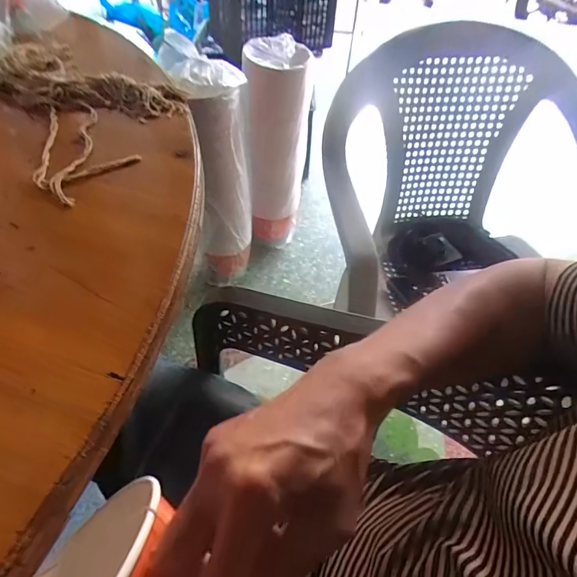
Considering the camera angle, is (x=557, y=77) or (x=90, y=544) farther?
(x=557, y=77)

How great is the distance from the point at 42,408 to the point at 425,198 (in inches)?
32.66

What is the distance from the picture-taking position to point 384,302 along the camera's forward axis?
81.6 cm

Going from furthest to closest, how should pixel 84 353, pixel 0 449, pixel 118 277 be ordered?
pixel 118 277 → pixel 84 353 → pixel 0 449

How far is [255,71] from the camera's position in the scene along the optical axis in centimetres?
91.6

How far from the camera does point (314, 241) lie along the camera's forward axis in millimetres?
1470

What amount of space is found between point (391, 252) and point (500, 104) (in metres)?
0.346

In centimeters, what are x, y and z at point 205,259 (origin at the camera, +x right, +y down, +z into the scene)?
(-24.7, -8.6, 129.1)

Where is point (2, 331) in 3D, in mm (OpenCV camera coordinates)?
(-208, 32, 316)

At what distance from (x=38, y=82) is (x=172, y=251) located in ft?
1.072

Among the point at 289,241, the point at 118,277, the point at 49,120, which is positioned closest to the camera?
the point at 118,277

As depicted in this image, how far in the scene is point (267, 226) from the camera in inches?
52.56

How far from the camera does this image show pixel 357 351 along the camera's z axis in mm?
283

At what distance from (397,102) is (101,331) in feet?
2.186

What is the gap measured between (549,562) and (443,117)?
80.1 centimetres

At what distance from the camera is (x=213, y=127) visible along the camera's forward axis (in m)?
0.925

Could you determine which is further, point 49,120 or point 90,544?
point 49,120

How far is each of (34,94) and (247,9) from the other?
1087 mm

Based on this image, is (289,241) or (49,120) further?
(289,241)

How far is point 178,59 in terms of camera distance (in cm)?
86.0

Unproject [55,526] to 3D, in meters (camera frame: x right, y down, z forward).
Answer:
(-0.133, 0.136, 0.247)

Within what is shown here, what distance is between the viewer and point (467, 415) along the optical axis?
437 mm

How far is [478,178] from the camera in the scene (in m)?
0.902
